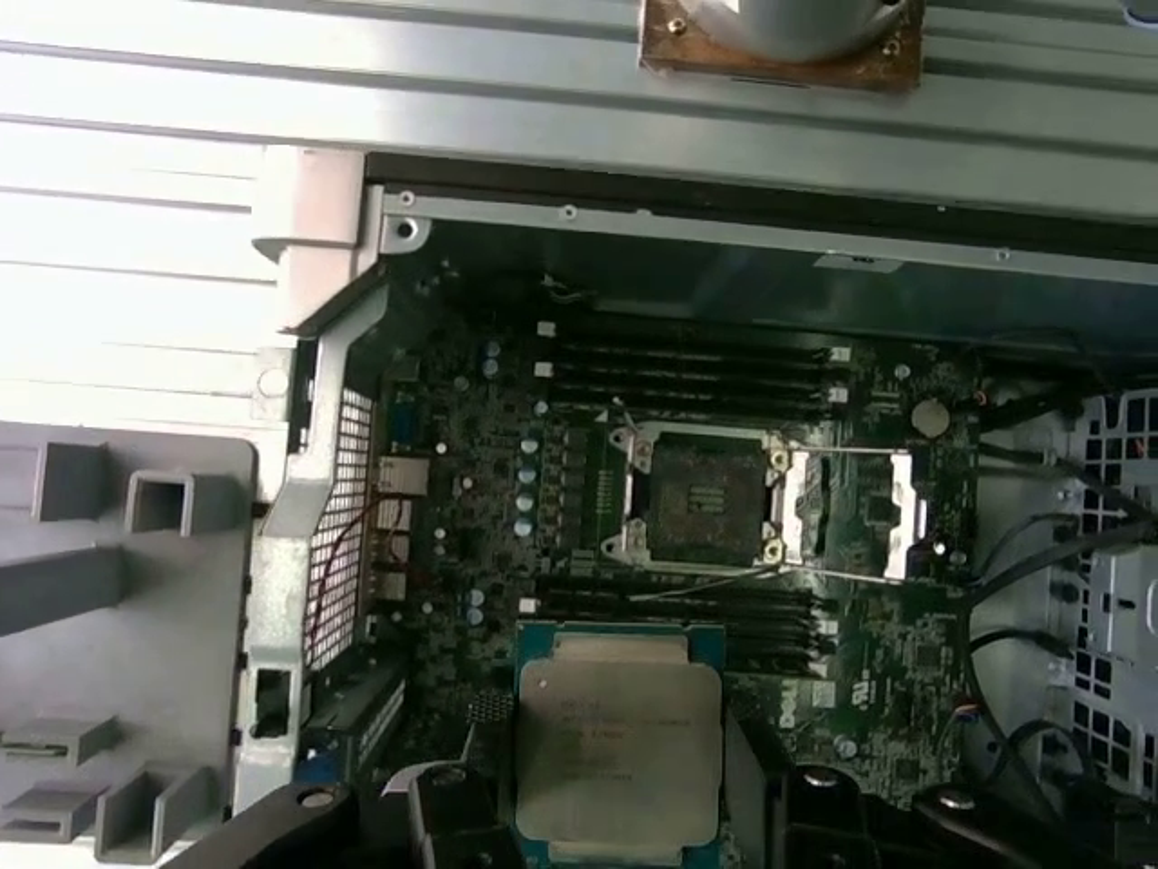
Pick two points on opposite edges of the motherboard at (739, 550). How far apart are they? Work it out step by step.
Real span ~ 30.2 cm
Endpoints: (375, 524), (970, 567)
Apparent span = sqrt((970 - 375)**2 + (567 - 524)**2) = 597 px
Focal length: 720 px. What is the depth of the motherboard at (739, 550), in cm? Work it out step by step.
Depth = focal length * real span / apparent span = 720 * 30.2 / 597 = 36.4 cm
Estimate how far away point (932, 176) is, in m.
0.402
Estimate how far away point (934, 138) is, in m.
0.403
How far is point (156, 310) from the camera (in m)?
0.383
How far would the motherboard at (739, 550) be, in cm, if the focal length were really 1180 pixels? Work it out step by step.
Depth = focal length * real span / apparent span = 1180 * 30.2 / 597 = 59.7 cm
